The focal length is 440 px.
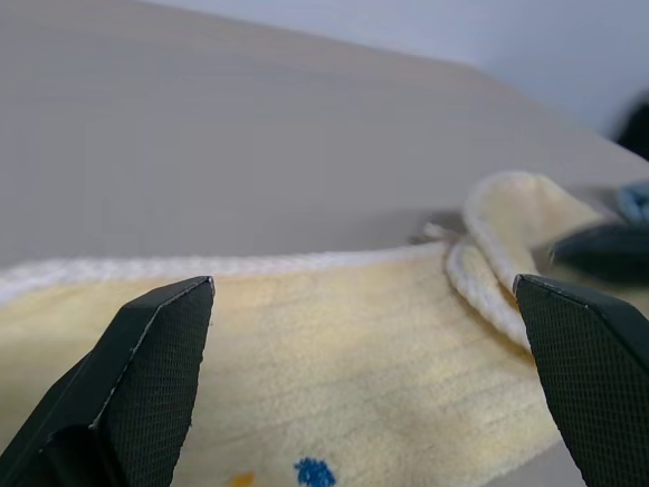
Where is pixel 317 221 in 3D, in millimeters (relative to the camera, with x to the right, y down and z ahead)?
(-4, -12, 250)

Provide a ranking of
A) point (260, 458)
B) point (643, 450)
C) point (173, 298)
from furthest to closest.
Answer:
point (260, 458) > point (173, 298) > point (643, 450)

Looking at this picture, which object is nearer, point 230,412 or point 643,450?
point 643,450

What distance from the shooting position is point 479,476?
0.144m

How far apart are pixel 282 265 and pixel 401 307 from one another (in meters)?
0.057

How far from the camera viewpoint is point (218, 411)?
0.135 metres

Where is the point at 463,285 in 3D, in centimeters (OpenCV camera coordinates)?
(6.6, 2.0, 21.1)

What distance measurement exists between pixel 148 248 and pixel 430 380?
13.1cm

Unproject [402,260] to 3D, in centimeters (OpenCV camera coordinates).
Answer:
(4.0, 0.9, 22.8)

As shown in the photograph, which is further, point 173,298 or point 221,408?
point 221,408

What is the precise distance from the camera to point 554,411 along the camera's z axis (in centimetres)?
8.6

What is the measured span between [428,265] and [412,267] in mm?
11

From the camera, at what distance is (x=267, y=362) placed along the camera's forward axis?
0.154m

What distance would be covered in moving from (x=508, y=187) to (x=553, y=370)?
0.191 m

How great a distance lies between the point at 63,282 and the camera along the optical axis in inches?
6.04

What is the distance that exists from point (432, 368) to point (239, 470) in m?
0.086

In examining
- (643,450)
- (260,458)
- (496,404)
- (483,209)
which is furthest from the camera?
(483,209)

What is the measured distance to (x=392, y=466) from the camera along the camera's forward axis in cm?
13.7

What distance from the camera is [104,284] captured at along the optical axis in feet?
0.522

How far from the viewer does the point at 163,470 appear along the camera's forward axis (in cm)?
7.3

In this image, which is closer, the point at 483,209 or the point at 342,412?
the point at 342,412

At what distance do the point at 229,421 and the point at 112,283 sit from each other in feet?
0.226

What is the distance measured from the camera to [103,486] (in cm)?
5.9
